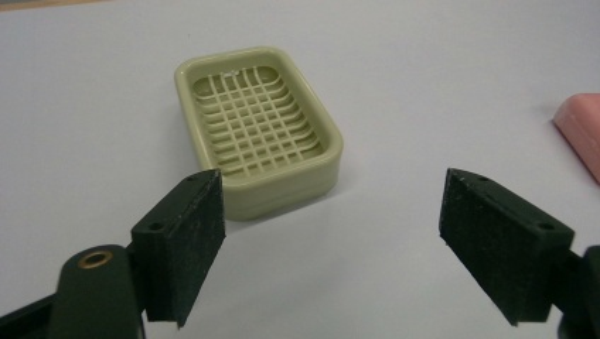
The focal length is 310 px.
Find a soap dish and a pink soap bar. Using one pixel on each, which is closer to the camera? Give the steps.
Soap dish: at (265, 133), depth ≈ 20.4 cm
Pink soap bar: at (578, 115), depth ≈ 22.9 cm
Compare the depths: 20.4 < 22.9
Answer: soap dish
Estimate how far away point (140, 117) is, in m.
0.229
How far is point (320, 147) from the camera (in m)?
0.198
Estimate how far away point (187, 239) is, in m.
0.073
